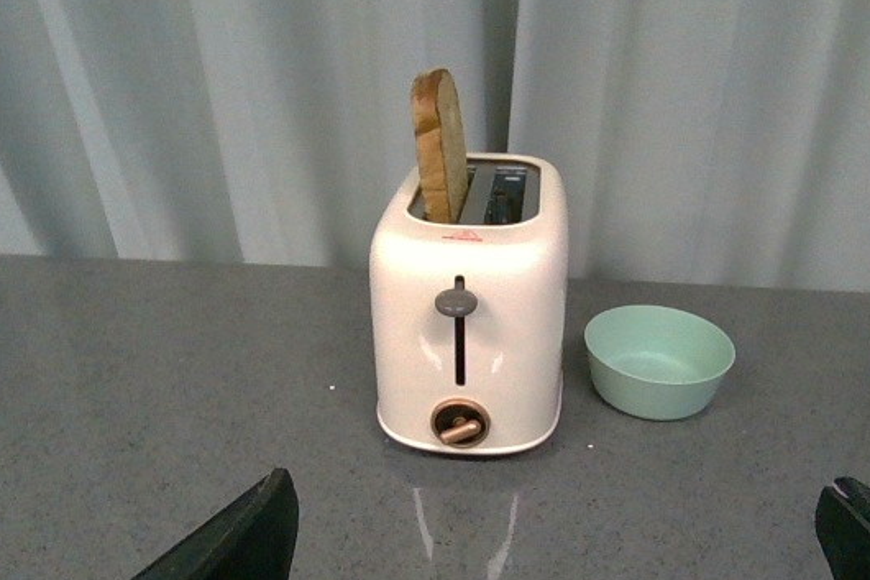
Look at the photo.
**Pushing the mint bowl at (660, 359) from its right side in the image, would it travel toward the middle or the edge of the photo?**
the middle

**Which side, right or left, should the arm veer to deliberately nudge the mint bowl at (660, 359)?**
right

